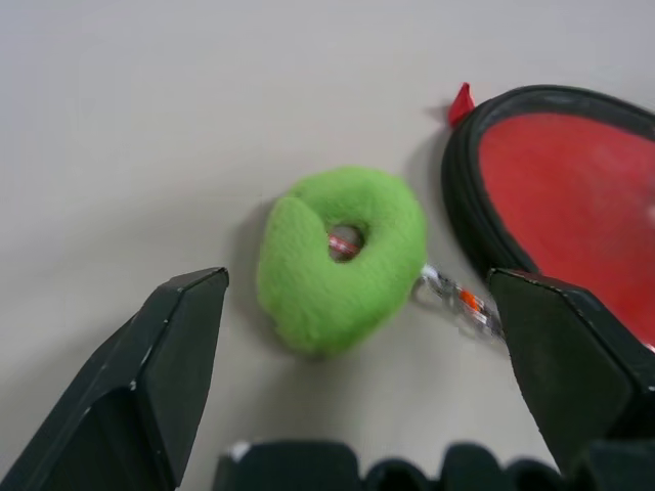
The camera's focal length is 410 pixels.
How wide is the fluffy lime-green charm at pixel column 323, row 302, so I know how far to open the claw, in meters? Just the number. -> 0.058
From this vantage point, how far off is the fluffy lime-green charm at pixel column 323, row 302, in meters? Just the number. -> 0.122
